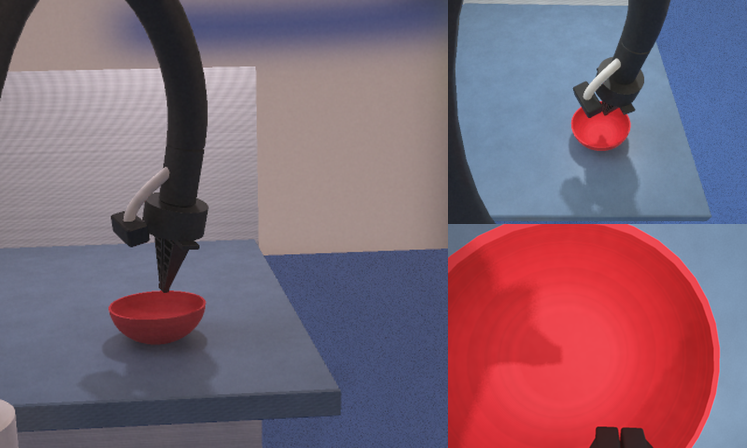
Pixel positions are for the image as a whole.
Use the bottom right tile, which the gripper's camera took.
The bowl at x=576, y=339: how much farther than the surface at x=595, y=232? Around 1.6 inches deeper.
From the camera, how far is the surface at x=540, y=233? It's 3.8 inches away.
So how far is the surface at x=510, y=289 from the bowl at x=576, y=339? About 1.7 inches apart.
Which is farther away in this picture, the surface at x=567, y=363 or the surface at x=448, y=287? The farther one is the surface at x=567, y=363.
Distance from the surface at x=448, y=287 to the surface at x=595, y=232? Around 2.2 inches.
